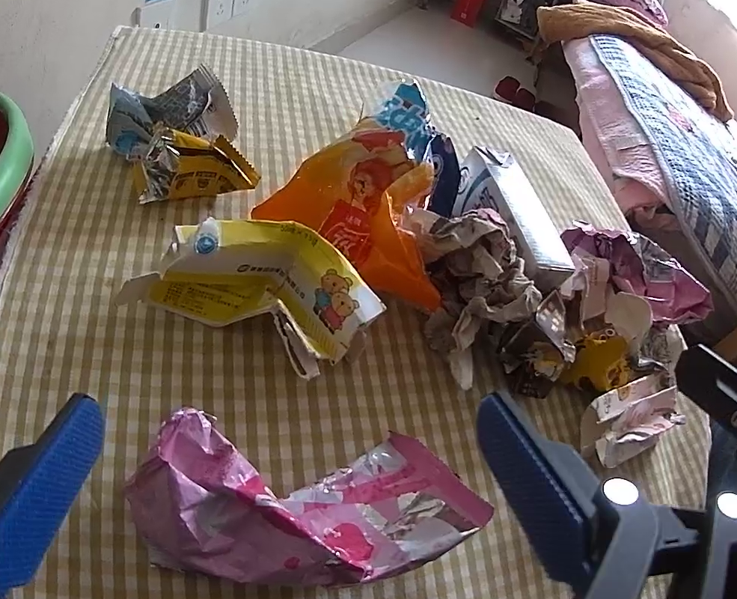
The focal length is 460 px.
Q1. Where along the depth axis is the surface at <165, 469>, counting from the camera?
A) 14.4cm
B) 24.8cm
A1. A) 14.4cm

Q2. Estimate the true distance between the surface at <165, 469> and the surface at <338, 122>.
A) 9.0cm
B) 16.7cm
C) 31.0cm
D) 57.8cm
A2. C) 31.0cm

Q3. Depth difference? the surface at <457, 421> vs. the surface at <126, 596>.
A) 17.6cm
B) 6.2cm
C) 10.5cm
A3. C) 10.5cm

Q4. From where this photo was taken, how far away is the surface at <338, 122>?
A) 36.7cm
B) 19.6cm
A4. A) 36.7cm

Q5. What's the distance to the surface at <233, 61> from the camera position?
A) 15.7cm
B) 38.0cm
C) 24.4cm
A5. B) 38.0cm

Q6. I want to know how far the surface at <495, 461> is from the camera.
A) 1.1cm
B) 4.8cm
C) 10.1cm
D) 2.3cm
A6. C) 10.1cm

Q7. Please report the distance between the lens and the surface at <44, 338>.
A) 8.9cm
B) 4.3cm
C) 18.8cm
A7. C) 18.8cm

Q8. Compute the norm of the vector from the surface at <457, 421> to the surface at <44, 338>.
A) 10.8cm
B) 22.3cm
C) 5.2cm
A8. B) 22.3cm

